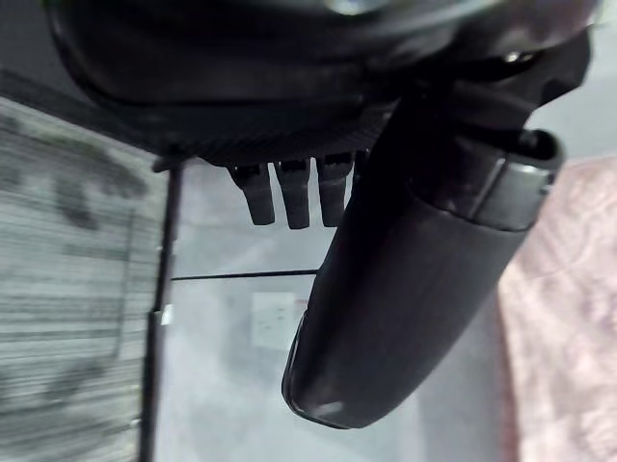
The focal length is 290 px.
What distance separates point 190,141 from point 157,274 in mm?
781

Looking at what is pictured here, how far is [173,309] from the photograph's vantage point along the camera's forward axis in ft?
2.10

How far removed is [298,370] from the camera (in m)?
0.07

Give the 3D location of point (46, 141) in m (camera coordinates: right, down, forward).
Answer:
(-0.556, -0.205, 0.584)

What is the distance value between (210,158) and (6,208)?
0.71m

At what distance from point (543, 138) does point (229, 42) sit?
0.164 ft

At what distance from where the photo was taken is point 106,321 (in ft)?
2.18

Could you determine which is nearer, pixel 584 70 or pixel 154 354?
pixel 584 70

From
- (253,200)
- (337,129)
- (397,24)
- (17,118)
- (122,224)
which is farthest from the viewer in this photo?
(122,224)

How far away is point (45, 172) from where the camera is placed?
582mm

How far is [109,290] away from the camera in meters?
0.67

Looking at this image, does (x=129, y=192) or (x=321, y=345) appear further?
(x=129, y=192)

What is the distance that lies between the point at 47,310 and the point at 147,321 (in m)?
0.19

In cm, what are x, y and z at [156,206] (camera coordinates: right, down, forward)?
(-43.5, -9.5, 76.6)

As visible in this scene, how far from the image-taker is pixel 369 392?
63mm

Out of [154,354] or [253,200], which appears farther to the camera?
[154,354]

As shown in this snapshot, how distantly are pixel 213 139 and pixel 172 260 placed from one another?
70.5 centimetres

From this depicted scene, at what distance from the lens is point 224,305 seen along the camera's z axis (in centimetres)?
54.0

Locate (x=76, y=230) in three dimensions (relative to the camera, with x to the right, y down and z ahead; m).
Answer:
(-0.526, -0.026, 0.624)

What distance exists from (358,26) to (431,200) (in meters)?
0.03

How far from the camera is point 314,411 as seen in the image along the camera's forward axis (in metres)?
0.07

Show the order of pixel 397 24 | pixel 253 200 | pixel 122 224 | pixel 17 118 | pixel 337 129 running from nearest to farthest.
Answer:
pixel 397 24
pixel 337 129
pixel 253 200
pixel 17 118
pixel 122 224

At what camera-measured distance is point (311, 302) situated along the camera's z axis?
0.06 metres
